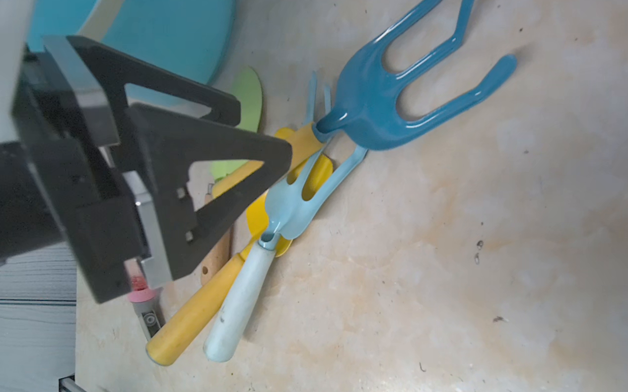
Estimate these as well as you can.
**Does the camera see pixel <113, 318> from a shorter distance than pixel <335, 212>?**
nope

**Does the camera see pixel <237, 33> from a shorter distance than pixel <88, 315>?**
yep

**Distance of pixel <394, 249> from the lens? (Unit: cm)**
19.3cm

